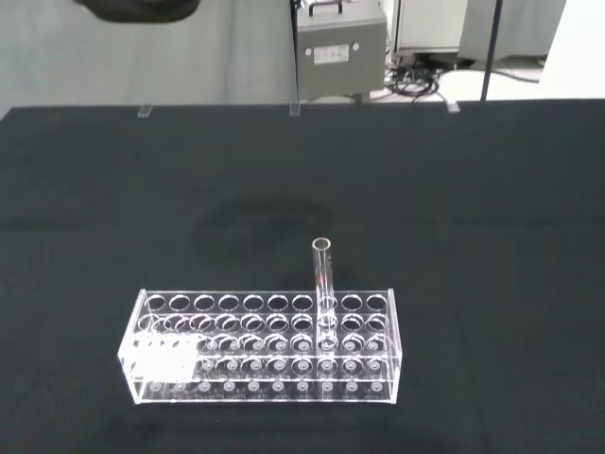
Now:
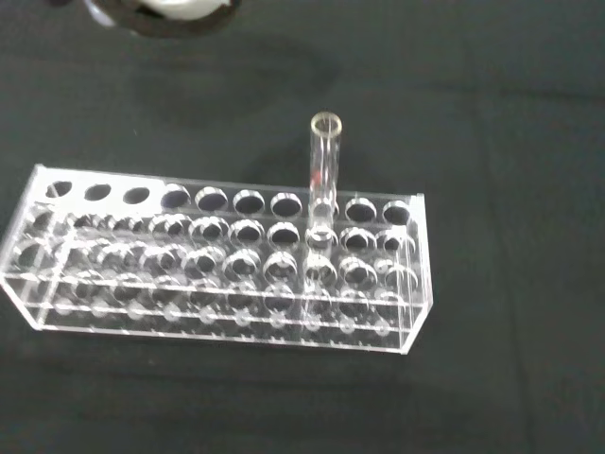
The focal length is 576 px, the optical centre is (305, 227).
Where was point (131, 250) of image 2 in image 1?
[202, 338]
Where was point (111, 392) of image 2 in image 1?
[191, 440]
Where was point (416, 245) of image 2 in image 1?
[390, 320]
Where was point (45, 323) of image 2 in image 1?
[144, 397]
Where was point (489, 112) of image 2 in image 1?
[445, 235]
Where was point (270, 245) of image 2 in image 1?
[294, 330]
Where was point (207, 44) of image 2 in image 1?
[241, 207]
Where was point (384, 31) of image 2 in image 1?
[366, 187]
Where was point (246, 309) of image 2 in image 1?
[280, 375]
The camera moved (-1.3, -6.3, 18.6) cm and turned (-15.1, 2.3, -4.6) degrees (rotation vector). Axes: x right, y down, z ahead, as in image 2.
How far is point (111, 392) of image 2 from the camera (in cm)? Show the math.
Same point in image 1: (191, 440)
Lens distortion: small
Corrected for the turn = (191, 440) rotated by (15.1, -2.3, 4.6) degrees = (164, 271)
Shift in y = 271 - 392 = -121 px
Pixels from centre = 271 - 227 = 44 px
Depth = (focal length * move down - pixels from centre * move ahead) / shift = (576 * (-6.3) - 44 * 18.6) / (-121) = (-3628.8 - 818.4) / (-121) = -4447.2 / (-121) = 36.8 cm
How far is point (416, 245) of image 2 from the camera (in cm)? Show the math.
Same point in image 1: (390, 320)
Lens distortion: small
Corrected for the turn = (390, 320) rotated by (15.1, -2.3, 4.6) degrees = (364, 173)
Shift in y = 173 - 245 = -72 px
Pixels from centre = 173 - 227 = -54 px
Depth = (focal length * move down - pixels from centre * move ahead) / shift = (576 * (-6.3) - (-54) * 18.6) / (-72) = (-3628.8 - (-1004.4)) / (-72) = -2624.4 / (-72) = 36.5 cm
